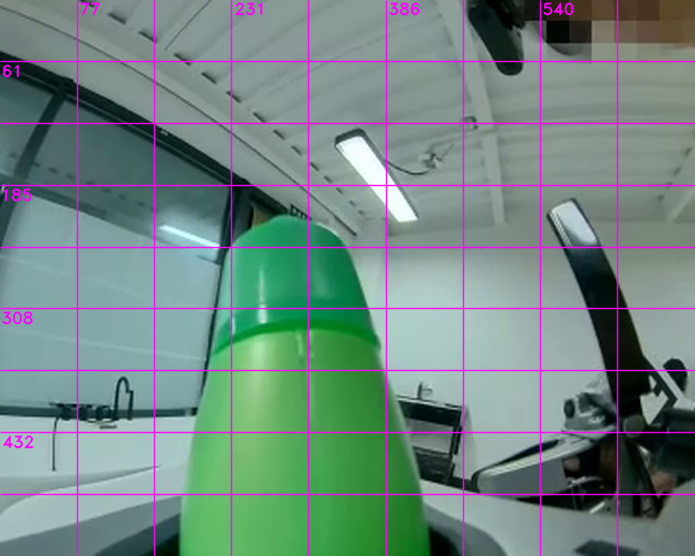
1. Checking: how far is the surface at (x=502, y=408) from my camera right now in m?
Somewhere near 2.38 metres.
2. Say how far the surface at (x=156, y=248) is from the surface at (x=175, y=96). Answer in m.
~1.03 metres
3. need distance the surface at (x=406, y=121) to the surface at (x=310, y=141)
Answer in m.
About 0.77 metres apart.
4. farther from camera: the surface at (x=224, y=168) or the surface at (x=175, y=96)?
That would be the surface at (x=224, y=168).
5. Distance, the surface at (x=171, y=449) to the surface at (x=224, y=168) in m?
2.18 metres or so.
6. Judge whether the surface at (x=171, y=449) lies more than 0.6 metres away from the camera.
Yes
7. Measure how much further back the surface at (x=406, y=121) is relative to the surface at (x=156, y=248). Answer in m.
The surface at (x=406, y=121) is farther by 0.40 metres.
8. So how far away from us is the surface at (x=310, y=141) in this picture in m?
Roughly 2.32 metres from the viewpoint.
